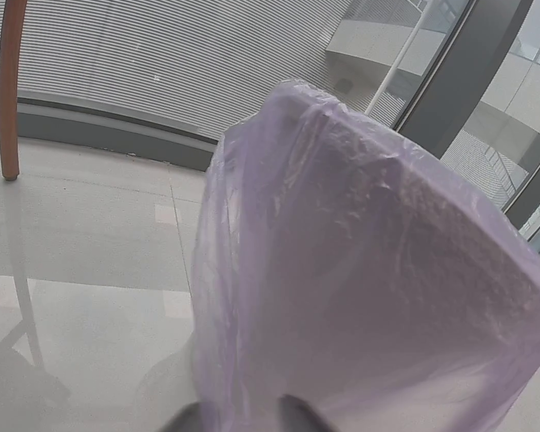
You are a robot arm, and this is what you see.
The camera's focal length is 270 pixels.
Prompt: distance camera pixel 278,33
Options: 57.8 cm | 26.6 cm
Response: 57.8 cm

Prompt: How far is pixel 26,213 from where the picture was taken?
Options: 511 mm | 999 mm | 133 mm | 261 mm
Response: 261 mm

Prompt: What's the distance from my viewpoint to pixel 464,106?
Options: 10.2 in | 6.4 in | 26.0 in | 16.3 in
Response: 26.0 in

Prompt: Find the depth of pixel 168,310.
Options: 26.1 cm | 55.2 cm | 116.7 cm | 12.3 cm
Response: 26.1 cm

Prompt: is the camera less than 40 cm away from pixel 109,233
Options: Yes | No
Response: Yes

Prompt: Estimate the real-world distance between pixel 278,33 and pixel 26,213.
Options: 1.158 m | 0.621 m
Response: 0.621 m

